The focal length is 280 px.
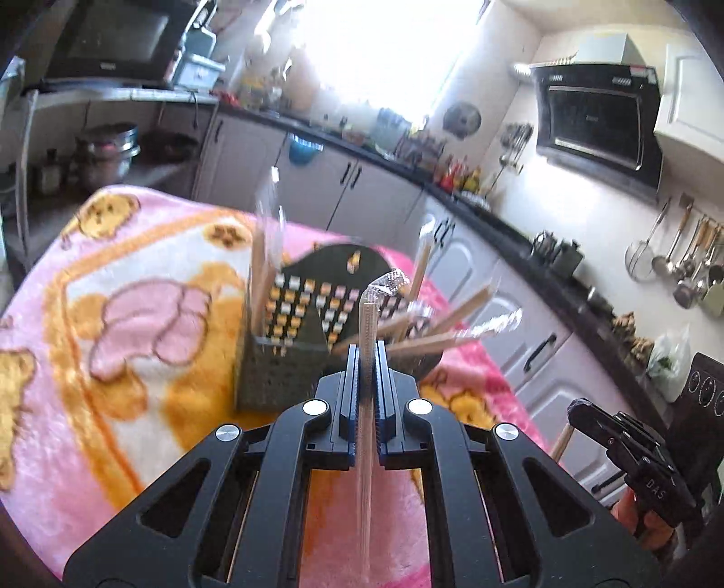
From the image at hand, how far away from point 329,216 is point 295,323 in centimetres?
136.4

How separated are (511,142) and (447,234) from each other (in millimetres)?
1175

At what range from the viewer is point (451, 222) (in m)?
1.18

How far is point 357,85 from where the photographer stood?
1.64 meters

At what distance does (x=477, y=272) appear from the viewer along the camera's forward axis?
93.9 cm

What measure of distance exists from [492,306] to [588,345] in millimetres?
376

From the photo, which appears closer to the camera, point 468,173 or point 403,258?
point 403,258

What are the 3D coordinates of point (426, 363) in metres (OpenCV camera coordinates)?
(0.061, 0.070, 0.250)

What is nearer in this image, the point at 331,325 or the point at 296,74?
the point at 331,325

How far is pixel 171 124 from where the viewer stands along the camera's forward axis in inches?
42.85

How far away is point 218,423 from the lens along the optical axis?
203 millimetres

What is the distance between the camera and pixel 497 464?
56 mm

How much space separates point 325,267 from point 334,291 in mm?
28

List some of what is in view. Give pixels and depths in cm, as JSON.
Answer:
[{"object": "dark green perforated holder", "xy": [289, 326], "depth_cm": 26.5}]

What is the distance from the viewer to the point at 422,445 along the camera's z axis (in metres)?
0.07

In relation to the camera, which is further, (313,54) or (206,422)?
(313,54)

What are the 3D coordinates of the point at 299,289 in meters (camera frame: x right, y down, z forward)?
(-0.055, 0.001, 0.243)

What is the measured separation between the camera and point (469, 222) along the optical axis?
1.04 metres
